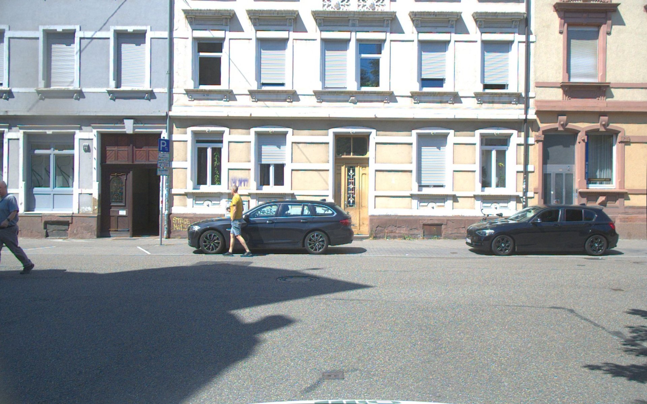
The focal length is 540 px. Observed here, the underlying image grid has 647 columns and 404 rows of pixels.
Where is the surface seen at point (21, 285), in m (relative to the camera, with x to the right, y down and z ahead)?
(-5.51, 1.48, 9.74)

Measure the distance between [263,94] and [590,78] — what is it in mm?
12303

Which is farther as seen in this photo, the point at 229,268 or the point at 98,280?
the point at 229,268

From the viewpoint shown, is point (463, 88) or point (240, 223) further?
point (463, 88)

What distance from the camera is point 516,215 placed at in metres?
16.7

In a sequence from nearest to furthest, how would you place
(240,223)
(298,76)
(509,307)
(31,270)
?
(509,307)
(31,270)
(240,223)
(298,76)

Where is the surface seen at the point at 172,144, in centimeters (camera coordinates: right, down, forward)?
(-580, -191, 2023)

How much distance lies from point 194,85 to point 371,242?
8.63m

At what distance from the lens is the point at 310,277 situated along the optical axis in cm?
1034

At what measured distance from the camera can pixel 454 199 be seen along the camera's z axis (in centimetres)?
2028

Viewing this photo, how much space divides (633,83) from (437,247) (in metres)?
10.2

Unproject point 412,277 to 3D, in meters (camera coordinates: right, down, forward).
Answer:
(1.58, 1.41, 10.27)

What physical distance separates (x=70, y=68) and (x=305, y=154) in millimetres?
9324

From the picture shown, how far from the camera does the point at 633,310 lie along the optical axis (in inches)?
295

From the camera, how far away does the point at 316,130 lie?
20276 millimetres

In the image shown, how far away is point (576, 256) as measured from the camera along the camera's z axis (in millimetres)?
15117

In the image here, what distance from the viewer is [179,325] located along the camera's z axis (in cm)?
652

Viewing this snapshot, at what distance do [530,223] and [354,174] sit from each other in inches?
281

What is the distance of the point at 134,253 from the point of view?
15.8 meters

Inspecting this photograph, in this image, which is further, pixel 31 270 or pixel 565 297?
pixel 31 270

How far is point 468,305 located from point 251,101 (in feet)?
47.1

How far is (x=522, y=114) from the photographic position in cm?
1988

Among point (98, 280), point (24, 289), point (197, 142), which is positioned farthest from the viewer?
point (197, 142)
